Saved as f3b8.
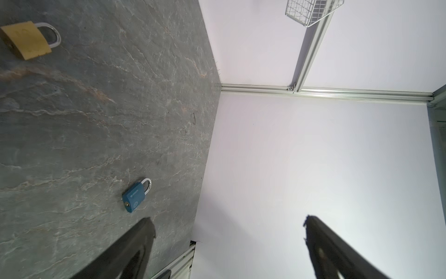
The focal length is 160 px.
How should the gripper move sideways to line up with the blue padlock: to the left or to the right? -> Left
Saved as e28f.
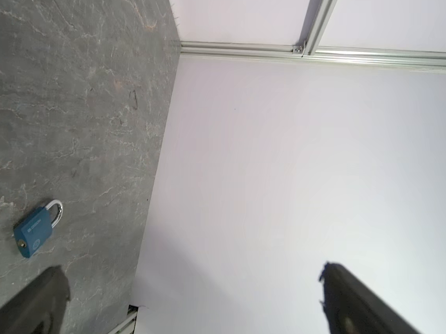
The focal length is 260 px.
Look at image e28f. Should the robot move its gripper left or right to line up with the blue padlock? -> Left
